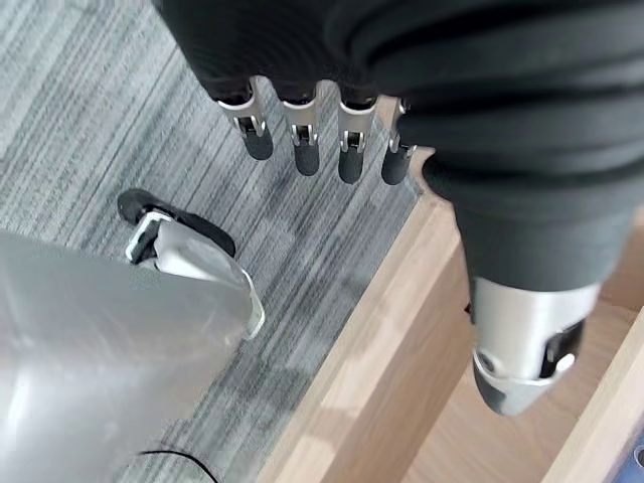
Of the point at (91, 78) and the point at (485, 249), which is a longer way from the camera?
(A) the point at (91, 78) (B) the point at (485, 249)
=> (A)
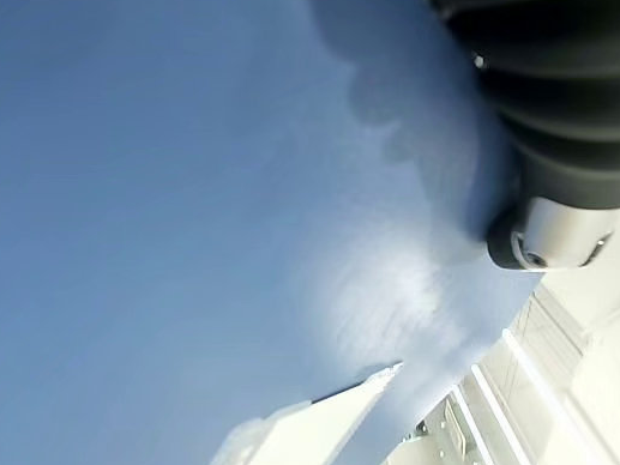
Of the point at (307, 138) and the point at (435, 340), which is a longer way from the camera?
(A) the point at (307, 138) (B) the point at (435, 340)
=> (B)
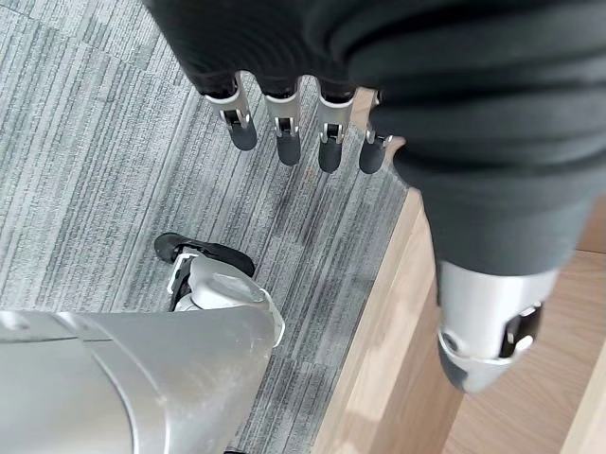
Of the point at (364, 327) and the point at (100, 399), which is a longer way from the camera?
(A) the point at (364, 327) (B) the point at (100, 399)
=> (A)
